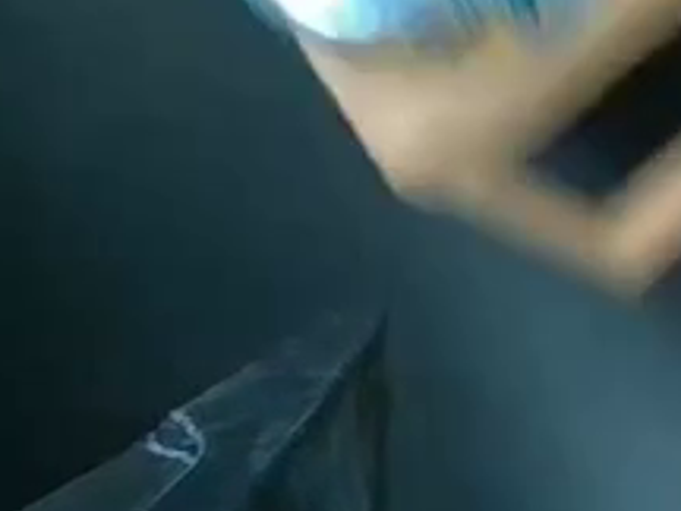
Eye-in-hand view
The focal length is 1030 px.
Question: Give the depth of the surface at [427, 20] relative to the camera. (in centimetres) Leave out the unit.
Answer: 19.0

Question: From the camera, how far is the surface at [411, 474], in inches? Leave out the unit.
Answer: 15.6

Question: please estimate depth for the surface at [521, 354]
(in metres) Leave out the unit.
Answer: 0.380

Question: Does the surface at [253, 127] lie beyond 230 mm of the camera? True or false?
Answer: True.

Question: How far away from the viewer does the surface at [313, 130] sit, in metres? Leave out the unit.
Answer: 0.448

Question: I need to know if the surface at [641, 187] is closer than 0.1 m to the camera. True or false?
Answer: False.

